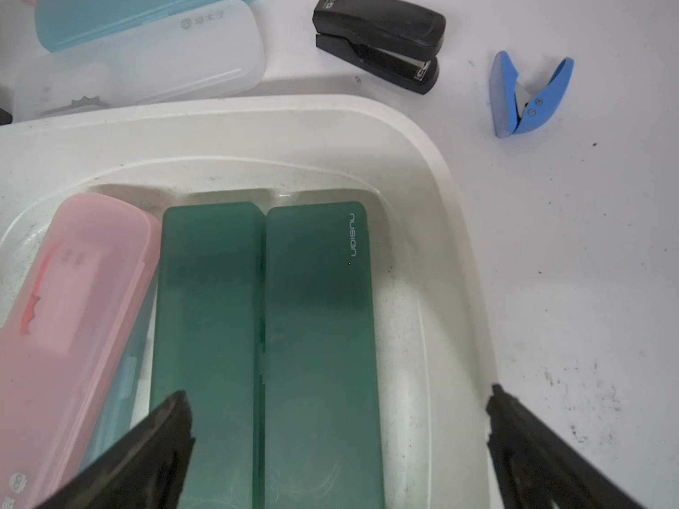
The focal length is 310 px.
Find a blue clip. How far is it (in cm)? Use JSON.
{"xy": [523, 111], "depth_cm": 21.8}
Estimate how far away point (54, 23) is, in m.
0.283
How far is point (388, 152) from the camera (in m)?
0.181
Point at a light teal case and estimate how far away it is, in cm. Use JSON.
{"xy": [103, 0], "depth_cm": 28.3}
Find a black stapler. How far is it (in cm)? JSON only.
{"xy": [384, 34], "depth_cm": 22.0}
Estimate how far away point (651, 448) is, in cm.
18.8
